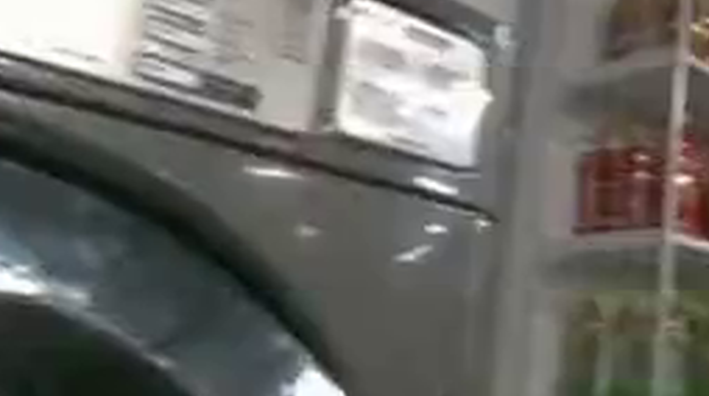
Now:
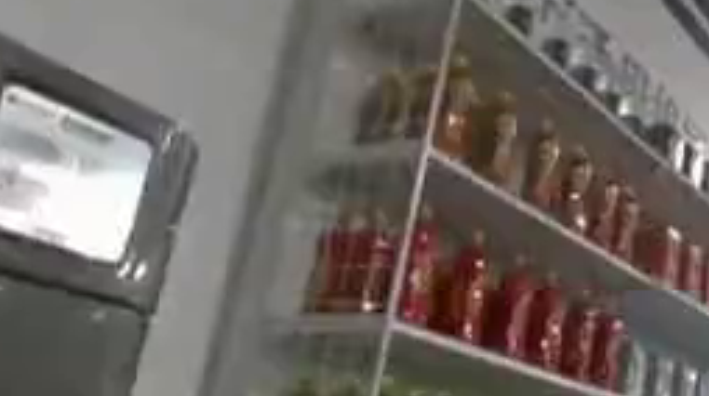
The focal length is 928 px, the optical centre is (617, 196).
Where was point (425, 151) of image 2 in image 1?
[681, 58]
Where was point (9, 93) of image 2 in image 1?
[359, 6]
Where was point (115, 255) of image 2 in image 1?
[466, 160]
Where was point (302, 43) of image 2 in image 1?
out of view
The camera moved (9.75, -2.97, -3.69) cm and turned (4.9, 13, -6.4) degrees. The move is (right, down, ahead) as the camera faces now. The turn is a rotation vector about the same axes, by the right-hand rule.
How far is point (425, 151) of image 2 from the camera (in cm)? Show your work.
In image 1: (681, 58)
Lens distortion: small
Without the rotation = (681, 58) rotated by (-4.9, -13, 6.4) degrees = (480, 134)
Shift in x = 480 − 425 = 55 px
Pixels from centre = 480 − 617 = -137 px
Depth = (focal length × move right − pixels from centre × move ahead) / shift = (928 × 9.75 − (-137) × (-3.69)) / 55 = (9048 − 505.53) / 55 = 8542.47 / 55 = 155.3 cm
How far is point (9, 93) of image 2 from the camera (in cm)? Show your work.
In image 1: (359, 6)
Lens distortion: too large to triangulate
Estimated depth ≈ 53.9 cm
